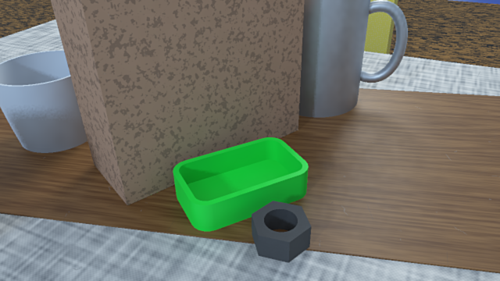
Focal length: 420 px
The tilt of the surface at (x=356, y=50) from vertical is 0 degrees.
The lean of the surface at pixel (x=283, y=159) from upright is 0 degrees.
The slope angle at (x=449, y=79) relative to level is 0 degrees.
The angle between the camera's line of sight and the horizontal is 32 degrees.
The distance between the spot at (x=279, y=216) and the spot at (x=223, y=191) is 2 inches.
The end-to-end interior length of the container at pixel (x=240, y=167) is 3 inches.
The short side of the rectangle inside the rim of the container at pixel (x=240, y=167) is 2 inches.
